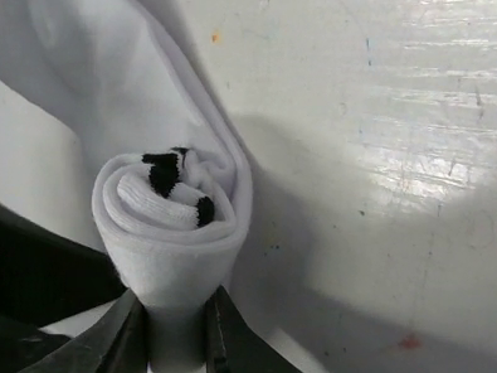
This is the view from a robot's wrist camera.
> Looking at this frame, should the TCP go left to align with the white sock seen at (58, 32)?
Yes.
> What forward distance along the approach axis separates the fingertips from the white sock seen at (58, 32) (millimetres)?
~73mm.
